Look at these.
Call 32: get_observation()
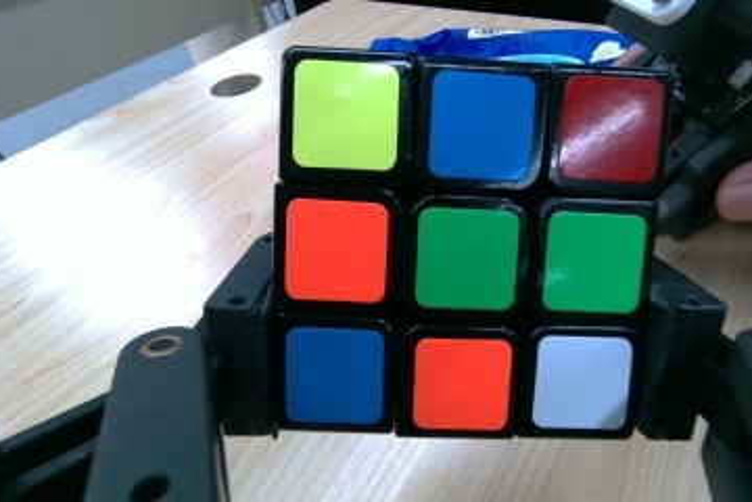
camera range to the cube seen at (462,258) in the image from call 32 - 7.6 centimeters.
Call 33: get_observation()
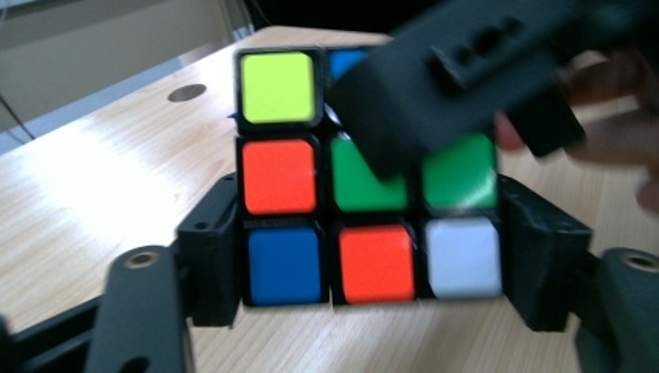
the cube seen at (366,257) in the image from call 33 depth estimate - 7.5 centimeters.
